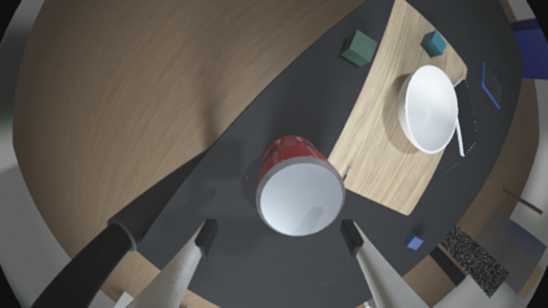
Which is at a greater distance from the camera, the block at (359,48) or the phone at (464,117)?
The phone
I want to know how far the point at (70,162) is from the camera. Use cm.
96.8 cm
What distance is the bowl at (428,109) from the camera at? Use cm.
21.8 cm
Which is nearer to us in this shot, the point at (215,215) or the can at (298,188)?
The can at (298,188)
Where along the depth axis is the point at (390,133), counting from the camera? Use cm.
23.4 cm
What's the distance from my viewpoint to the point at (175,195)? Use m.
0.261 m
